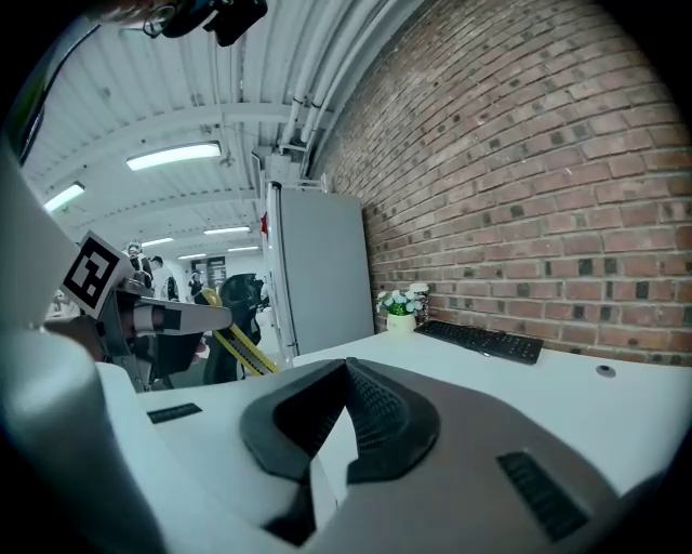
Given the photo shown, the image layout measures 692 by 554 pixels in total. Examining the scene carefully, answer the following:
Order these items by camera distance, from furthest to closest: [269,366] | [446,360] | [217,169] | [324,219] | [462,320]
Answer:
[217,169]
[324,219]
[462,320]
[446,360]
[269,366]

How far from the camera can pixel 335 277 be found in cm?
87.9

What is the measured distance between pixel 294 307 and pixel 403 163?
88.7 cm

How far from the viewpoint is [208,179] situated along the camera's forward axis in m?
2.007

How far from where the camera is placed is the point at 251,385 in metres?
0.065

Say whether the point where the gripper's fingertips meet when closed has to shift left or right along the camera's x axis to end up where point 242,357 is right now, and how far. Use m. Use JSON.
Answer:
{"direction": "left", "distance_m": 0.118}

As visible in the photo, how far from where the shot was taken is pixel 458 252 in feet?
1.723

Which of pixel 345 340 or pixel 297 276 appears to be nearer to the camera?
pixel 297 276

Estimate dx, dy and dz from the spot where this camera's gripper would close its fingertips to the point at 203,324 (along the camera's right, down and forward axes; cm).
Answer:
(-14.6, -0.4, 3.2)

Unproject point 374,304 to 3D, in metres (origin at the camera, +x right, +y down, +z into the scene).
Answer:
(0.182, 0.172, 1.057)

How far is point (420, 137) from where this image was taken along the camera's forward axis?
1.825 feet

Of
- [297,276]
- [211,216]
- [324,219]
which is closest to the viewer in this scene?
[297,276]

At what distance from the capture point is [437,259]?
615mm

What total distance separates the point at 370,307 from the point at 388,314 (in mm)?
310

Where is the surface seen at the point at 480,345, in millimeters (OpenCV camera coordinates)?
(380, 191, 370)

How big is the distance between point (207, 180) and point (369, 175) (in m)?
2.923

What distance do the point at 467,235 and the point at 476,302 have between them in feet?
0.774

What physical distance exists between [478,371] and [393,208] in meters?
0.781

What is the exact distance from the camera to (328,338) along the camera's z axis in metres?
0.853

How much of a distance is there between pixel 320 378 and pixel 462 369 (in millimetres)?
425

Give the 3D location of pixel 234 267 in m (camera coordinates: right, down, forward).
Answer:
(-2.931, -0.278, 3.765)

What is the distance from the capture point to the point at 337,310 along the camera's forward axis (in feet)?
2.889

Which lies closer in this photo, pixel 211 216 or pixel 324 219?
pixel 324 219

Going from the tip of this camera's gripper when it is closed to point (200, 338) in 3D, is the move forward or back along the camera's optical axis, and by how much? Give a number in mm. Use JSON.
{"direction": "forward", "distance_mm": 59}

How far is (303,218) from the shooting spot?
2.642ft

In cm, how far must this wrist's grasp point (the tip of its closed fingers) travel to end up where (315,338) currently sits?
77.6
